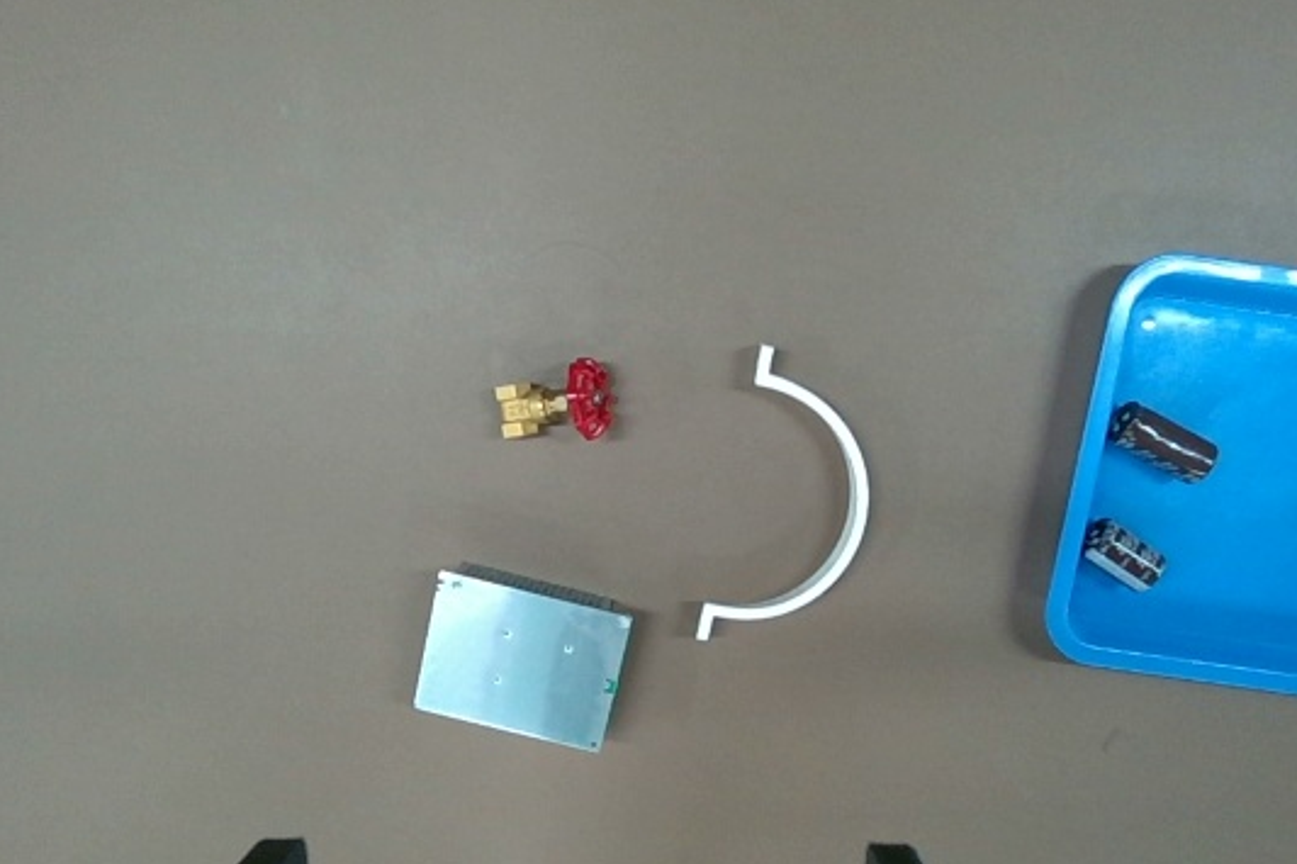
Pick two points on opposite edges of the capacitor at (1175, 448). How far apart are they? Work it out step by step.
True size ≈ 6.8 cm
Edges: (1112, 415), (1211, 468)
Size in the image = √((1211 − 1112)² + (468 − 415)²) = 112 px
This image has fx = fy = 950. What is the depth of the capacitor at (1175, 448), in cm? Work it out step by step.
Depth = focal length × true size / size in the image = 950 × 6.8 / 112 = 57.7 cm
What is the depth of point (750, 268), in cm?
61.0
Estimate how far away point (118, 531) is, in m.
0.66
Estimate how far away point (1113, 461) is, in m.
0.62
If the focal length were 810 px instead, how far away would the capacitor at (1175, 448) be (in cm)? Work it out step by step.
Depth = focal length × true size / size in the image = 810 × 6.8 / 112 = 49.2 cm
